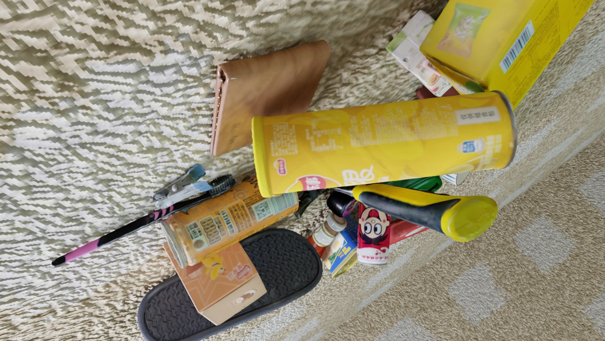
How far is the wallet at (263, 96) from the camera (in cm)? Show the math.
Endpoints: (211, 153), (327, 43)
Actual span ≈ 14.4 cm
Span in the image = √((327 − 211)² + (153 − 43)²) = 160 px
Focal length ≈ 430 px
Depth = focal length × actual span ÷ span in the image = 430 × 14.4 ÷ 160 = 38.7 cm
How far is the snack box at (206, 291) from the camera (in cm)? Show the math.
Endpoints: (166, 243), (207, 319)
Actual span ≈ 10.6 cm
Span in the image = √((207 − 166)² + (319 − 243)²) = 86 px
Depth = focal length × actual span ÷ span in the image = 430 × 10.6 ÷ 86 = 53.0 cm
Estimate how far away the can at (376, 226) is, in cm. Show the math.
Endpoints: (363, 199), (360, 263)
Actual span ≈ 10.7 cm
Span in the image = √((363 − 360)² + (263 − 199)²) = 64 px
Depth = focal length × actual span ÷ span in the image = 430 × 10.7 ÷ 64 = 71.9 cm
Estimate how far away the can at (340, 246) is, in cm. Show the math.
Endpoints: (357, 225), (329, 271)
Actual span ≈ 10.0 cm
Span in the image = √((357 − 329)² + (271 − 225)²) = 54 px
Depth = focal length × actual span ÷ span in the image = 430 × 10.0 ÷ 54 = 79.6 cm
